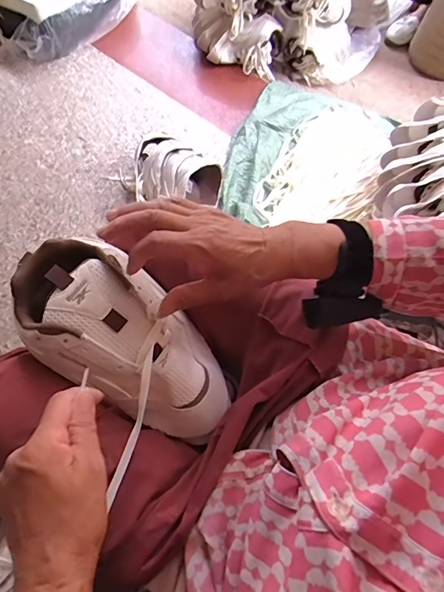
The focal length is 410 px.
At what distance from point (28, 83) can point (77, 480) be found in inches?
46.81

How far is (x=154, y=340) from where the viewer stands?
1.288ft

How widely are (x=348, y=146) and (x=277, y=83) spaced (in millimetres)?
292

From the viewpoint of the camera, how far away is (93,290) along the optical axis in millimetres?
377

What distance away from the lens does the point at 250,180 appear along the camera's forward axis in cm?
100.8

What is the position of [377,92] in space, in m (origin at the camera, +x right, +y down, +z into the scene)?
(0.478, -0.632, 1.251)

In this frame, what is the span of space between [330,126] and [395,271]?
0.884m

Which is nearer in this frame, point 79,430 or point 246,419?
point 79,430

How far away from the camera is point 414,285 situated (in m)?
0.373

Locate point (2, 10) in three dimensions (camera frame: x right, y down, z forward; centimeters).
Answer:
(-60.4, -78.7, 106.2)

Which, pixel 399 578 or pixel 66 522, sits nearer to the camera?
pixel 399 578

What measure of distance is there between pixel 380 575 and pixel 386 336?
0.252 meters

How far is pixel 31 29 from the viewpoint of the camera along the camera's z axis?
3.405 ft

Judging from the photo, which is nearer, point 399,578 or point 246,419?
point 399,578

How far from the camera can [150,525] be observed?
1.132ft

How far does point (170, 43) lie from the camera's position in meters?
1.175

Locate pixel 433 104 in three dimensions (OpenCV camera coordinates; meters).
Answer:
(0.454, -0.415, 0.880)

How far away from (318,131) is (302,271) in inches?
34.00

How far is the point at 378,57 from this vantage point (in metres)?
1.355

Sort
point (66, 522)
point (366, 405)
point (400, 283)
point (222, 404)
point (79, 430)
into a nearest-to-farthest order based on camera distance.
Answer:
point (66, 522), point (79, 430), point (366, 405), point (400, 283), point (222, 404)

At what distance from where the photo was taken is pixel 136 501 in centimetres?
34.7

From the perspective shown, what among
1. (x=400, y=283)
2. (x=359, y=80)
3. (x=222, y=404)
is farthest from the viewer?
(x=359, y=80)

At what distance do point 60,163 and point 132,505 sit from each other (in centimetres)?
90.4
